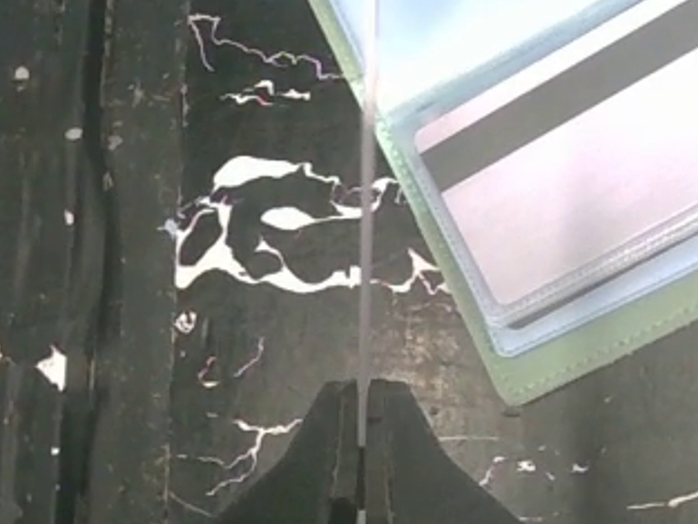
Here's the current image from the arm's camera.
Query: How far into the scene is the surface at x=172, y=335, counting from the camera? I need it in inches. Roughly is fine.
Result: 11 in
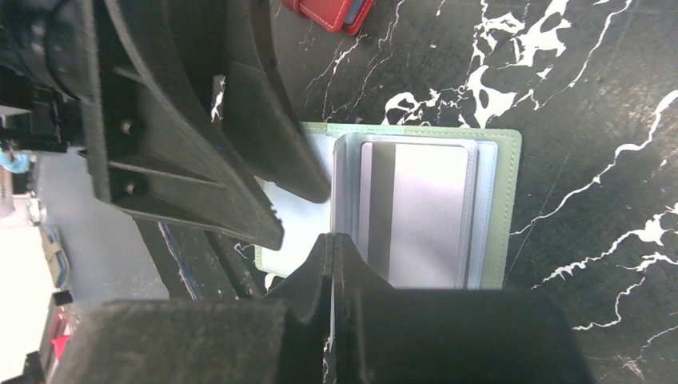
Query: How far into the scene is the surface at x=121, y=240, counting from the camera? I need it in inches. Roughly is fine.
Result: 20 in
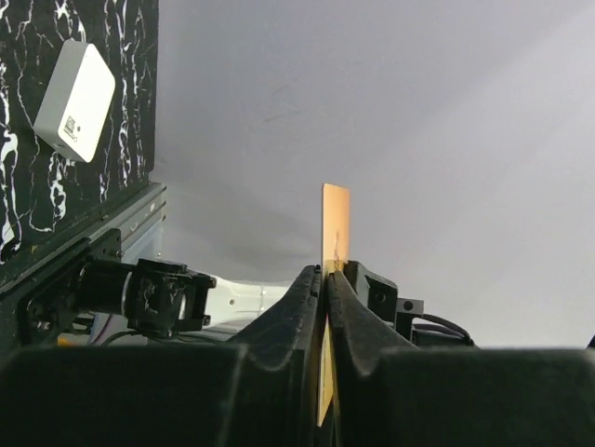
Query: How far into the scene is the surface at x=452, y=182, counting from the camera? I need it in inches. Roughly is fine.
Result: 27 in
